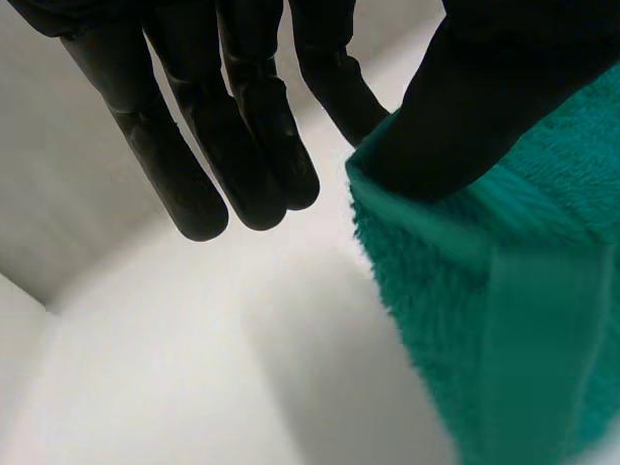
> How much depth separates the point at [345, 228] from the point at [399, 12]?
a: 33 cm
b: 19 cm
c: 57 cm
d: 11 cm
a
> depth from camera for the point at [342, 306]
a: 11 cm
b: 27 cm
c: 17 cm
b
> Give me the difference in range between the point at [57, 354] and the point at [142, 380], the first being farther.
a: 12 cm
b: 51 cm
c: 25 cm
a
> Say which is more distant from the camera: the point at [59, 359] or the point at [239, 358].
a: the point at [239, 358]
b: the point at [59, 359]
b
